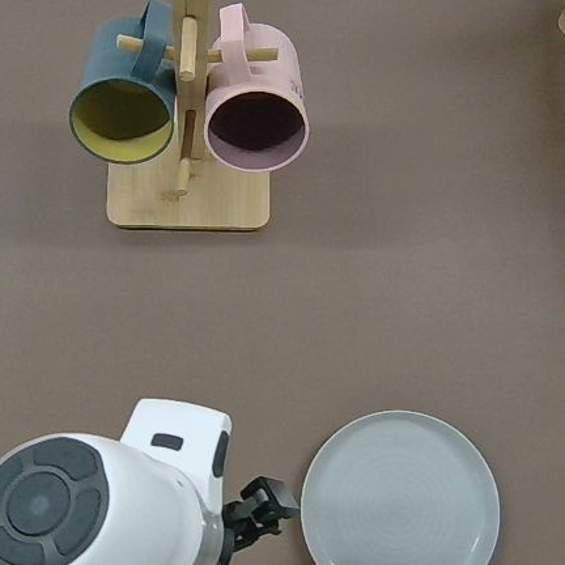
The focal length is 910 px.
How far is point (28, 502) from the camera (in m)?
0.43
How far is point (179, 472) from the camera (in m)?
0.56
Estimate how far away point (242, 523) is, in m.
0.68
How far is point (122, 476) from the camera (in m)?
0.44
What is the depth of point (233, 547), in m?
0.67
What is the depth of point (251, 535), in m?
0.68
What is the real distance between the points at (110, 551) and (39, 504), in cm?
4.1
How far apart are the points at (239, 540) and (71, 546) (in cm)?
27.4
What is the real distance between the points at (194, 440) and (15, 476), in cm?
16.1
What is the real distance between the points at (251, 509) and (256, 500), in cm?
1.1
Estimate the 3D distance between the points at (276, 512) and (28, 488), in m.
0.28
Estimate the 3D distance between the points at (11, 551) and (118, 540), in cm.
5.1
